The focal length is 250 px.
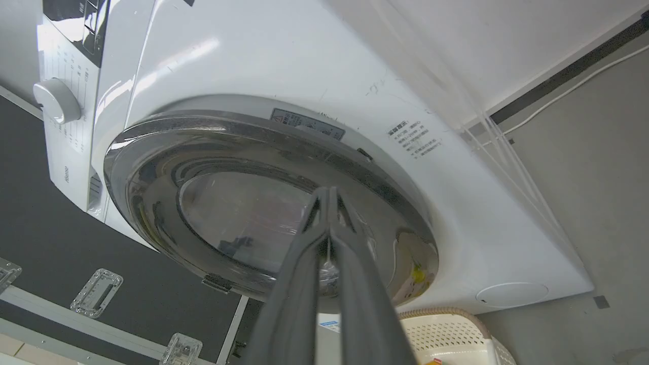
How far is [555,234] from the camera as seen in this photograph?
35.5 cm

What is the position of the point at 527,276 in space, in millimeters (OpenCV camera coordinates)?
(333, 133, 404)

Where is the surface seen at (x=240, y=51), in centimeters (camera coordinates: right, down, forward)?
(-7.8, -13.2, 22.7)

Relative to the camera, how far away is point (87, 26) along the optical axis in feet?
0.81

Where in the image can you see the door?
(152, 177)

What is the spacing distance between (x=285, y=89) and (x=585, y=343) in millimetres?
570

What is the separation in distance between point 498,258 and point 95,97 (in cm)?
59.6

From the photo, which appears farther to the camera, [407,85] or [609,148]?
[609,148]

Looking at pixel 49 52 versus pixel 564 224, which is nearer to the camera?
pixel 49 52

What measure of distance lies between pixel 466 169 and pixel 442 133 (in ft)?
0.19

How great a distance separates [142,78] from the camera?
0.26 m

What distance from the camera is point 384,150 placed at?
27.4 cm

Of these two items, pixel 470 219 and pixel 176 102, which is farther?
pixel 470 219

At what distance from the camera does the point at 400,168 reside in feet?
0.93

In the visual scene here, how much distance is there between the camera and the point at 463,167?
277 mm

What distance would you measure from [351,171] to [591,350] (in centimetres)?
48.0

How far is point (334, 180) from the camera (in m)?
0.24

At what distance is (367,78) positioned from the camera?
22.7cm
